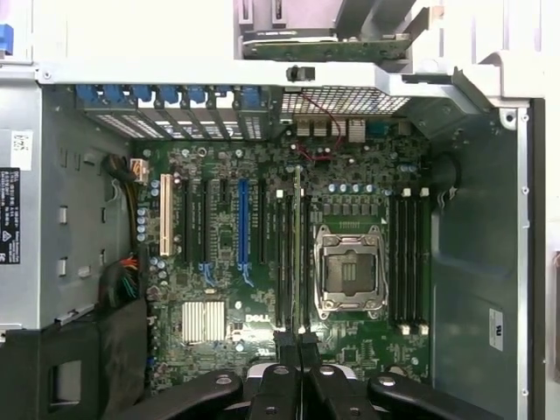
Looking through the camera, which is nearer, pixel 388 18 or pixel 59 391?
pixel 59 391

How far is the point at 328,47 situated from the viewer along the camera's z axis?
0.326 metres

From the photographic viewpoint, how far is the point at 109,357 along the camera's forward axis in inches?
10.69

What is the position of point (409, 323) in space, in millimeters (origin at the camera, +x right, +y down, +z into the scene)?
(140, 118, 371)

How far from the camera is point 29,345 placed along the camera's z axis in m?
0.224

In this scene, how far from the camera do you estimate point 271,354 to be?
37.4 cm

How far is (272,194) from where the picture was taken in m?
0.376

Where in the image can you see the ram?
(298,254)

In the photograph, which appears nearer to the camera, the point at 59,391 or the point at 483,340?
the point at 59,391

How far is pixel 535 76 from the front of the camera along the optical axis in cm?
23.3

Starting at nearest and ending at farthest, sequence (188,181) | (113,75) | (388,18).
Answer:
(113,75) → (188,181) → (388,18)

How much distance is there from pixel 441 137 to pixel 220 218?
0.235m

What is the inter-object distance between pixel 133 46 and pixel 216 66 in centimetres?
22.8

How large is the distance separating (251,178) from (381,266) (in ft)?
0.563

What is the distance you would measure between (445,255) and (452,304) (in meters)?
0.050

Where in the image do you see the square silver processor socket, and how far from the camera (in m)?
(353, 276), 0.376 m

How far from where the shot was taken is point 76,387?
245 millimetres

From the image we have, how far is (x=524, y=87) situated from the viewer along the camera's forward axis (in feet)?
0.763

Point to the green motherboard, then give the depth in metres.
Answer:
[360, 345], 0.378 metres

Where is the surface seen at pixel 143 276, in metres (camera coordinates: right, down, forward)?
(-0.140, 0.064, 0.353)
